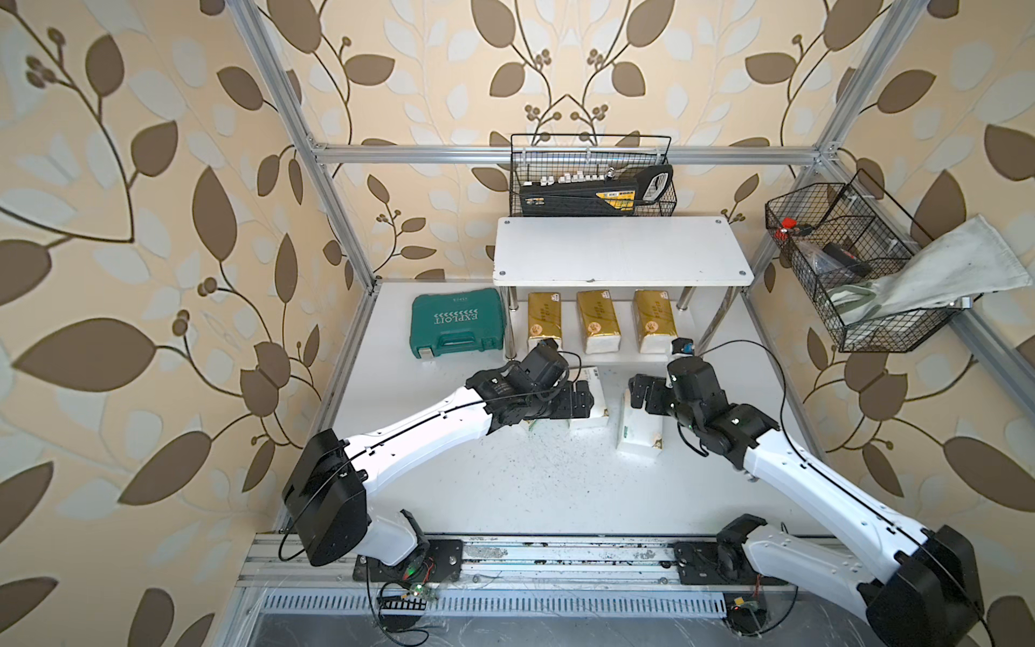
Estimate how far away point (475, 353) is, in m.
1.063
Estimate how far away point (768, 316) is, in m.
1.211
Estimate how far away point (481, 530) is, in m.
0.798
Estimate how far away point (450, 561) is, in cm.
75.2
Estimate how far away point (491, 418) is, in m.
0.539
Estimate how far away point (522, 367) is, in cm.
61.2
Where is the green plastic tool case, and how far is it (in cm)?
(444, 323), 106.6 cm
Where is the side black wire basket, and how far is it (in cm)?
(813, 229), 90.4 cm
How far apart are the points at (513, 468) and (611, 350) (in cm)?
35.9
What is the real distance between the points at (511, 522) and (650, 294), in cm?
62.6
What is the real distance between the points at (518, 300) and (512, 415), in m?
0.535
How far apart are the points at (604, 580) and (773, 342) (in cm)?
81.0
